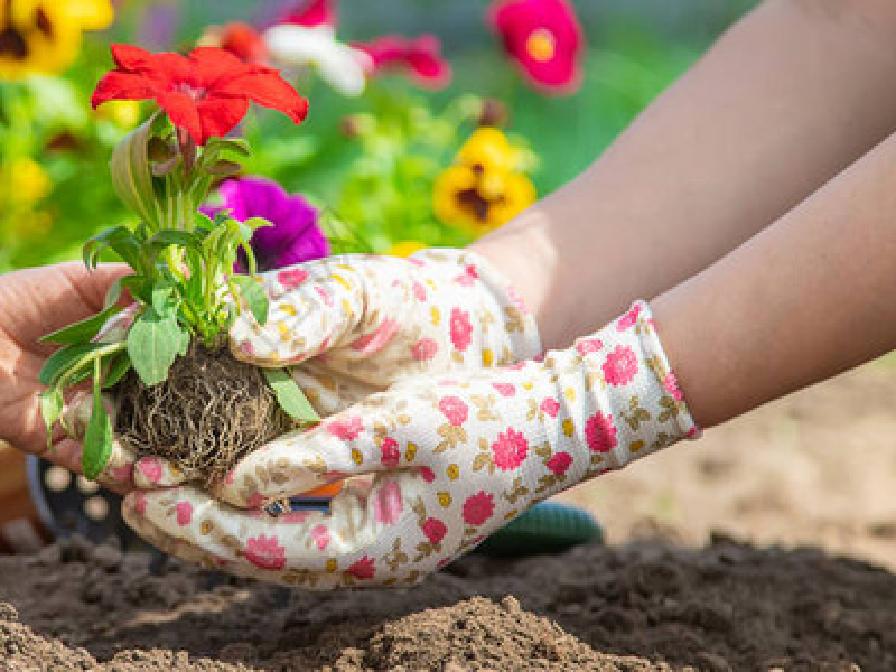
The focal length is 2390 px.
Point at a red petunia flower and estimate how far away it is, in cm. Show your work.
Location: (198, 88)
Edge pixels: (101, 77), (305, 101)
Apparent size = √((305 - 101)² + (101 - 77)²) = 205 px
Real size ≈ 7.7 cm
Distance from the camera = focal length · real size / apparent size = 2390 · 7.7 / 205 = 89.8 cm
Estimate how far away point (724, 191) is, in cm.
107.1
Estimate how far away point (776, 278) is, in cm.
94.8
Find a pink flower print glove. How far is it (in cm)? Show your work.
Location: (426, 464)
Edge pixels: (148, 540), (673, 384)
Apparent size = √((673 - 148)² + (540 - 384)²) = 548 px
Real size ≈ 21.6 cm
Distance from the camera = focal length · real size / apparent size = 2390 · 21.6 / 548 = 94.2 cm
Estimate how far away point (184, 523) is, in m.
0.939
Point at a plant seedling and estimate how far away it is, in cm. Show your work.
Location: (175, 278)
Edge pixels: (166, 453), (198, 50)
Apparent size = √((198 - 166)² + (453 - 50)²) = 404 px
Real size ≈ 15.7 cm
Distance from the camera = focal length · real size / apparent size = 2390 · 15.7 / 404 = 92.9 cm
